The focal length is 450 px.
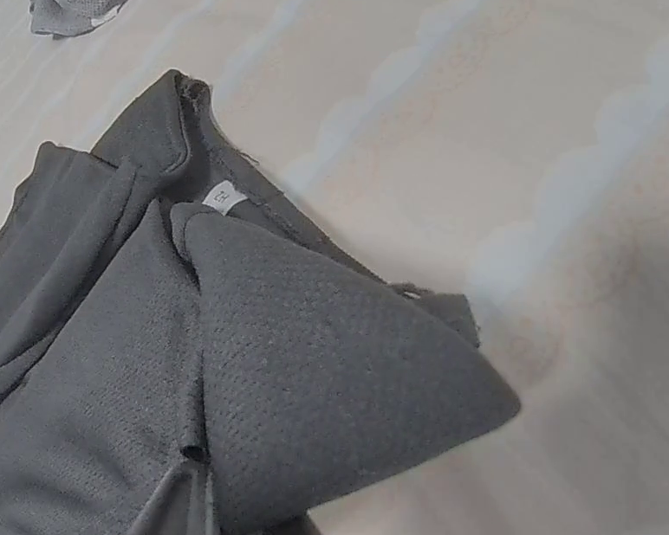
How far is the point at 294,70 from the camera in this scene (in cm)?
18.4

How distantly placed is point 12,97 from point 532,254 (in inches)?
17.21

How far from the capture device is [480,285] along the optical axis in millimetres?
126

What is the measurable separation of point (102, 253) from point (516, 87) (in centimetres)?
16.5

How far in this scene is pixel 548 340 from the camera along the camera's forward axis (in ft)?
0.37

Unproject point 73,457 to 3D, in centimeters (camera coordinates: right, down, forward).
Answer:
(-8.7, 6.9, 13.4)

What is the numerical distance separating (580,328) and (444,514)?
0.183 ft

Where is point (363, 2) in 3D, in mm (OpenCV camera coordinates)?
(18, -115, 182)

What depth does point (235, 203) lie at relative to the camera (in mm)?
160

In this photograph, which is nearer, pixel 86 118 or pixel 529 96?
pixel 529 96

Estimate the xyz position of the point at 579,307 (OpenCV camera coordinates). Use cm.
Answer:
(6.2, 1.1, 11.3)

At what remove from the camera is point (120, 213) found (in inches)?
6.47

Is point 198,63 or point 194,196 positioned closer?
point 194,196

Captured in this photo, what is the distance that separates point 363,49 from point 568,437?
150mm

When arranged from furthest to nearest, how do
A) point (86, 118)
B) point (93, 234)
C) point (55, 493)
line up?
point (86, 118) > point (93, 234) > point (55, 493)

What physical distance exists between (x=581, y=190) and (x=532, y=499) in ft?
0.26

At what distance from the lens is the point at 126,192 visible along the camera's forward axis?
0.16m

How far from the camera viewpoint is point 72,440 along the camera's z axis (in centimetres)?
13.6

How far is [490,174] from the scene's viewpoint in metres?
0.14

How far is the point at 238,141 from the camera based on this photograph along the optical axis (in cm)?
18.3

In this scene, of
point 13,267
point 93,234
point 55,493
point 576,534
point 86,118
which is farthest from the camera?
point 86,118

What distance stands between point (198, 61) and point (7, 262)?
15.3 centimetres

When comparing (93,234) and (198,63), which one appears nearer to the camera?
(93,234)
